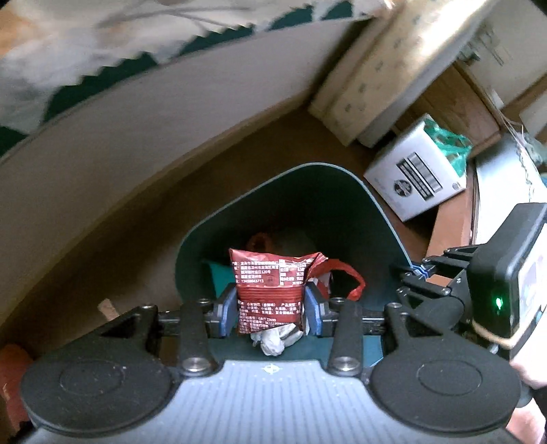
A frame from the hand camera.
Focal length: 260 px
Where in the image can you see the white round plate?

No white round plate in this image.

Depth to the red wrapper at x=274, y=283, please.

136mm.

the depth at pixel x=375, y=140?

692mm.

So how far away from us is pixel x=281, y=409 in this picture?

45mm.

